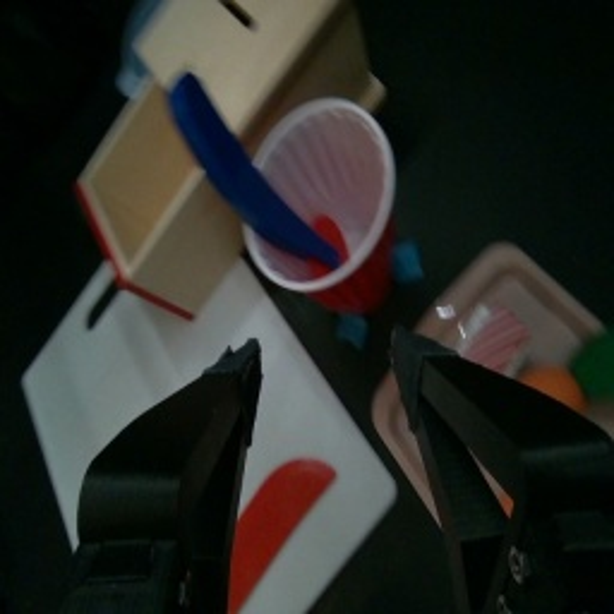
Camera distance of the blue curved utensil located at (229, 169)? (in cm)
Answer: 21.7cm.
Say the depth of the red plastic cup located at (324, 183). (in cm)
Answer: 28.7cm.
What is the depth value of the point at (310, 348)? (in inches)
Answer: 12.8in.
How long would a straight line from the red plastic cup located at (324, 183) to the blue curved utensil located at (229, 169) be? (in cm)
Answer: 9.2cm.
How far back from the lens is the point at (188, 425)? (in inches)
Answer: 3.4in.
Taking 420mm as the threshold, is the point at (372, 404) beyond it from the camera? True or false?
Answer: False.
